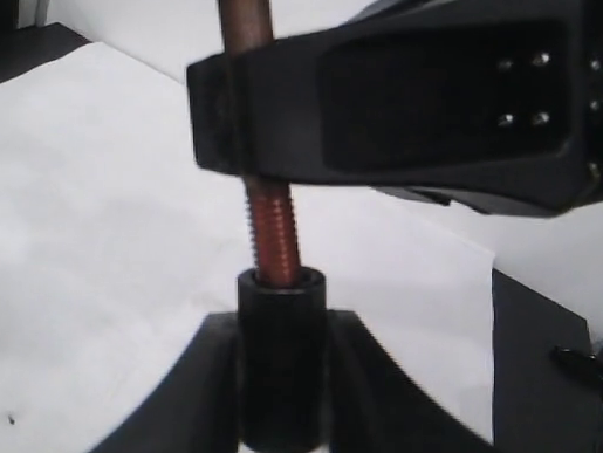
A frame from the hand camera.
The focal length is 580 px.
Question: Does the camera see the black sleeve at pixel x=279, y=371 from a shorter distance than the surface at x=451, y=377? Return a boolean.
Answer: True

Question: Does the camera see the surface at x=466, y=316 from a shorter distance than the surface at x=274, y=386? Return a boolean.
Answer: False

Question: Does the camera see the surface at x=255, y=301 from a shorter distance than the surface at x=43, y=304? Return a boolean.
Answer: True

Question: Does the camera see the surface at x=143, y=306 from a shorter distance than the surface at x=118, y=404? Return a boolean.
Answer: False

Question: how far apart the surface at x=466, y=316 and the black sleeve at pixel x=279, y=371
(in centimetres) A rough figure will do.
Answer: 53 centimeters.

